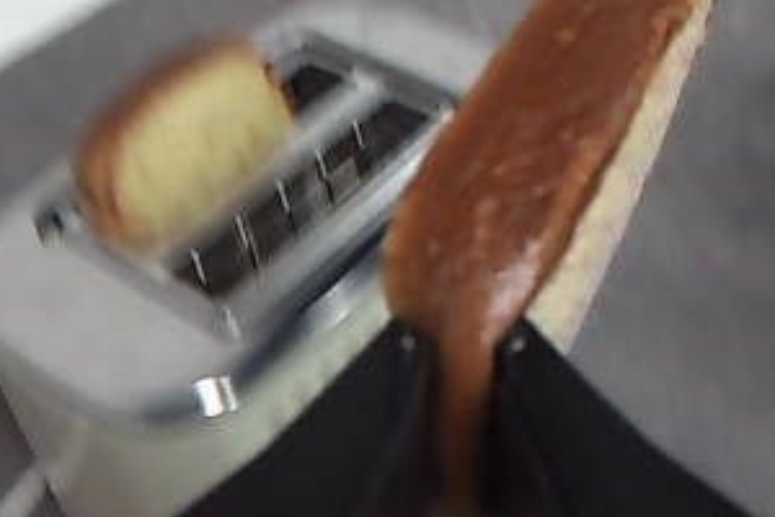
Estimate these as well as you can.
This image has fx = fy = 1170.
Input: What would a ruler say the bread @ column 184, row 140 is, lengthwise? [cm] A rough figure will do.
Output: Based on the photo, the length of the bread @ column 184, row 140 is estimated at 10 cm.
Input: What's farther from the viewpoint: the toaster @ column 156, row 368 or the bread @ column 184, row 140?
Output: Ranking the toaster @ column 156, row 368 and the bread @ column 184, row 140 by depth, the farther comes out as the bread.
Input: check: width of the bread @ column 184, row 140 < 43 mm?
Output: Nope.
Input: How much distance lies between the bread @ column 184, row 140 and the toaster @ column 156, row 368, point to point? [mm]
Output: The bread @ column 184, row 140 and the toaster @ column 156, row 368 sit about 107 mm from each other.
